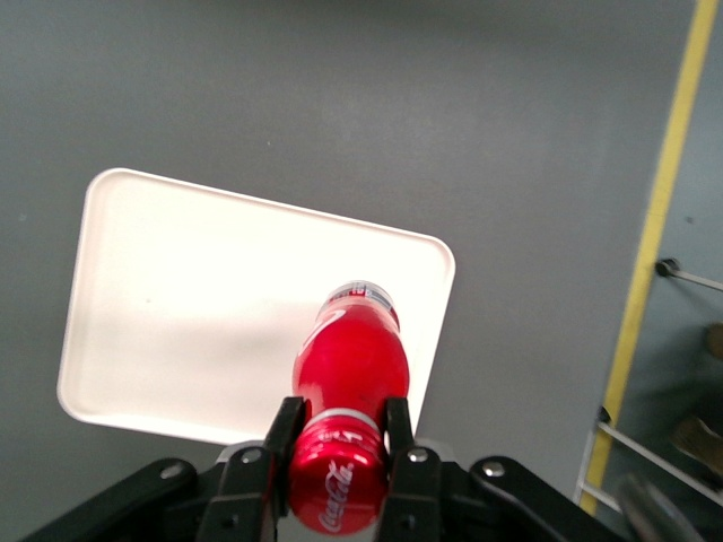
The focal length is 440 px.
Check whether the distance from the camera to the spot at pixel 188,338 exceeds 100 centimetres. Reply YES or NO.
NO.

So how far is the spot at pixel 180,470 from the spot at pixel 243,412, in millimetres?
396 millimetres.

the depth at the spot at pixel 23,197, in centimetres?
42.4 centimetres.

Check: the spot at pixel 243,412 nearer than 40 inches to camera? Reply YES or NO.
YES.

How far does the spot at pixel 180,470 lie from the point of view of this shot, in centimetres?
10.6 centimetres.

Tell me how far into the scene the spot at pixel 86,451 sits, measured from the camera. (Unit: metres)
0.463 metres.

